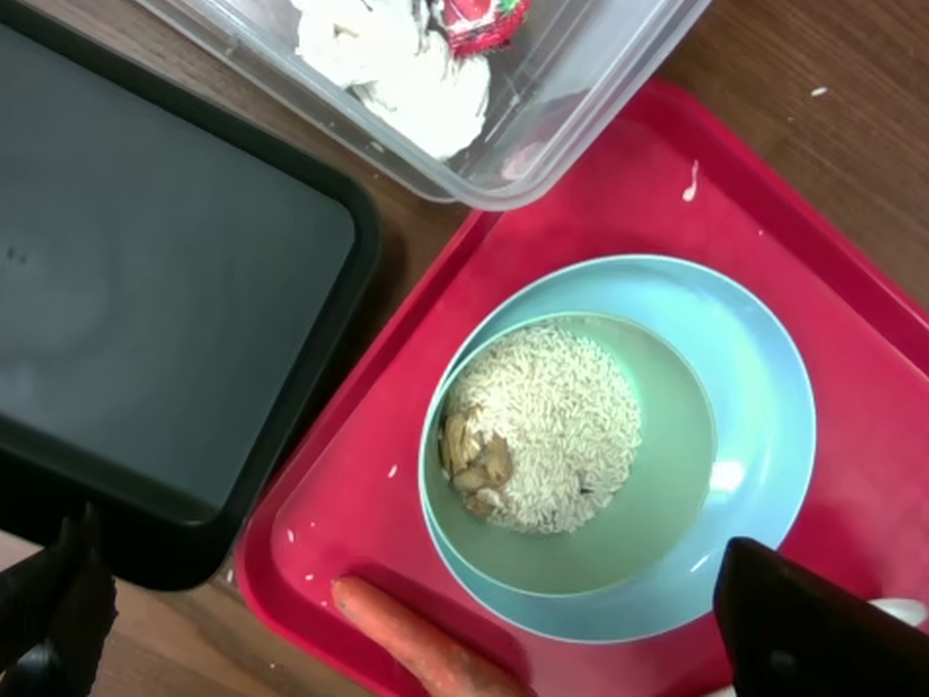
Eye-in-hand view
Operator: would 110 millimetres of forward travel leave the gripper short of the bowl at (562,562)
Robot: Yes
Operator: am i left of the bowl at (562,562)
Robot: Yes
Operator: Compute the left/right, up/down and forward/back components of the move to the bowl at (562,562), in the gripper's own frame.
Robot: Right: 67 millimetres; down: 138 millimetres; forward: 141 millimetres
